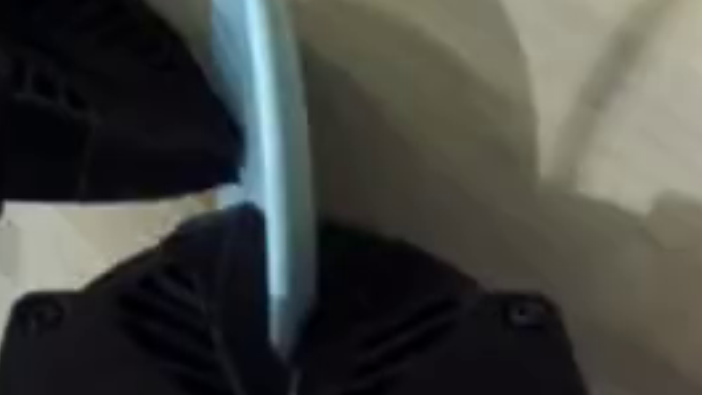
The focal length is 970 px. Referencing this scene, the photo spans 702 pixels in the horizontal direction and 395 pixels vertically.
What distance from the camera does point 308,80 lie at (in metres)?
0.243

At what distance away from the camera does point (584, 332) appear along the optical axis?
21.6cm

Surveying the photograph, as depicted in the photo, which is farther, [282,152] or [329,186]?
[329,186]

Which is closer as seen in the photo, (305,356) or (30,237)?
(305,356)

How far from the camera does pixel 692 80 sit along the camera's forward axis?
18.8 cm

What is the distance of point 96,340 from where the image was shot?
15.2 centimetres

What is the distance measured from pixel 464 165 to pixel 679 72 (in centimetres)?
5.2

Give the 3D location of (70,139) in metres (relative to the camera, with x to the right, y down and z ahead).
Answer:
(-0.059, -0.012, 0.200)

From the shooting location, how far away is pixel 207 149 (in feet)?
0.720

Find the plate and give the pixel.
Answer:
(263, 99)

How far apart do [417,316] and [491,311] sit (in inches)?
0.47

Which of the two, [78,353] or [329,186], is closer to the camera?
[78,353]

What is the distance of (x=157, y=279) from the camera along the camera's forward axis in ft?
0.539

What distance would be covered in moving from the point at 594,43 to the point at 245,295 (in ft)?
0.290

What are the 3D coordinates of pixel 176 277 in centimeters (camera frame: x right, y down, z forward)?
(-3.0, 1.4, 16.5)

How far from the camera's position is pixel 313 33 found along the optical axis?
0.239 metres

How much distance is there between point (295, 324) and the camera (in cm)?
16.1

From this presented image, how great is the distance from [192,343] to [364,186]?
0.315 feet
